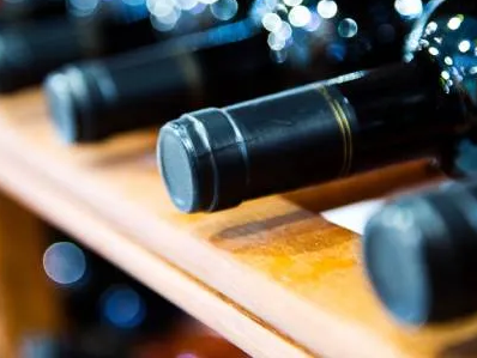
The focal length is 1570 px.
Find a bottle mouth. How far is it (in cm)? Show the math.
Location: (415, 262)
Endpoints: (393, 202), (436, 321)
Apparent size = √((436 - 393)² + (321 - 202)²) = 127 px
Physical size ≈ 3.2 cm
Depth = focal length × physical size / apparent size = 1570 × 3.2 / 127 = 39.6 cm
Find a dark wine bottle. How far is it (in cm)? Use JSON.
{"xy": [139, 2], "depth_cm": 66.7}
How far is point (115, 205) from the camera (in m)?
0.534
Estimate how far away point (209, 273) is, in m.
0.486
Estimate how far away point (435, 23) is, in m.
0.486
